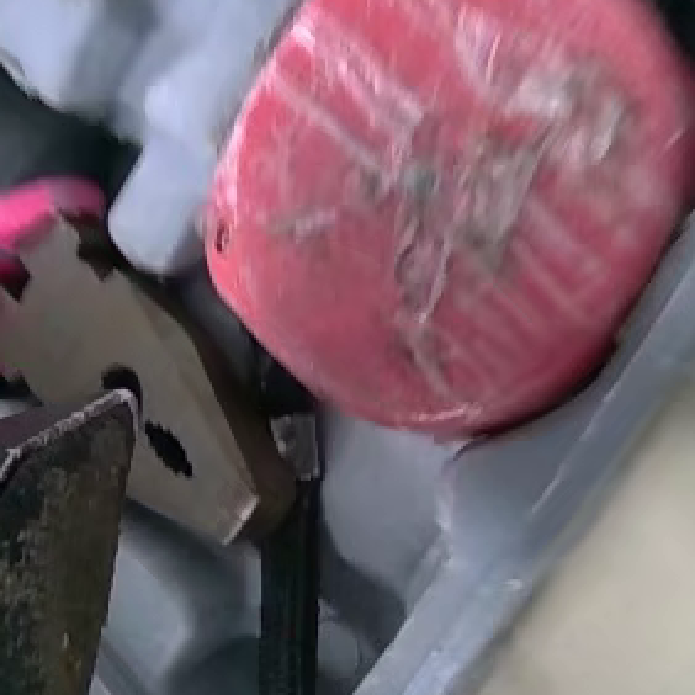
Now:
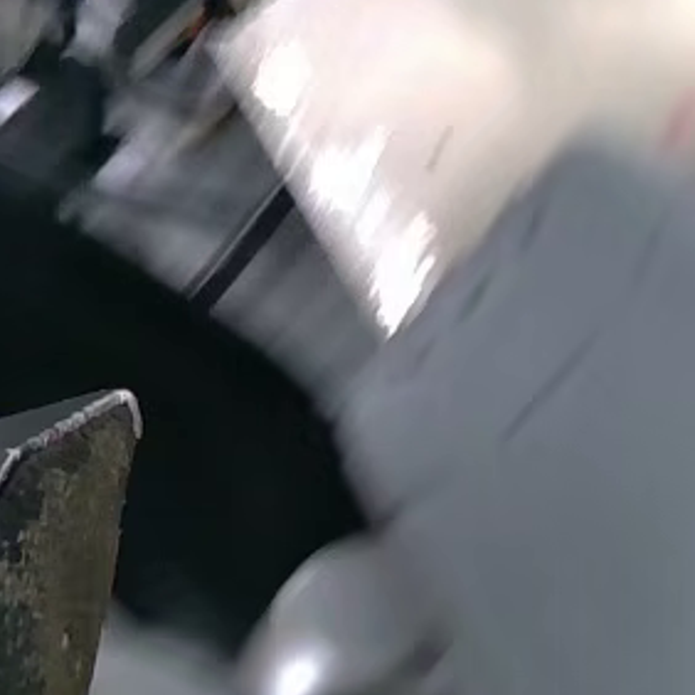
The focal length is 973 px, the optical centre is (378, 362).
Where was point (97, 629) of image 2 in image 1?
on the gripper
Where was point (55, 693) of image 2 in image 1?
on the gripper
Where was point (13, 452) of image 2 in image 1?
on the gripper
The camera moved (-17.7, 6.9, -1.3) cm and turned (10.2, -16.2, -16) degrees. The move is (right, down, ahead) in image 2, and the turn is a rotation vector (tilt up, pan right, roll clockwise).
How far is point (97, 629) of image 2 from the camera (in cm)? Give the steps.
Same point in image 1: it moves with the camera, so can't triangulate
Depth by eye ≈ 8.8 cm
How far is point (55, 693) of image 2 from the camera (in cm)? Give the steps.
Same point in image 1: it moves with the camera, so can't triangulate
Depth by eye ≈ 7.6 cm
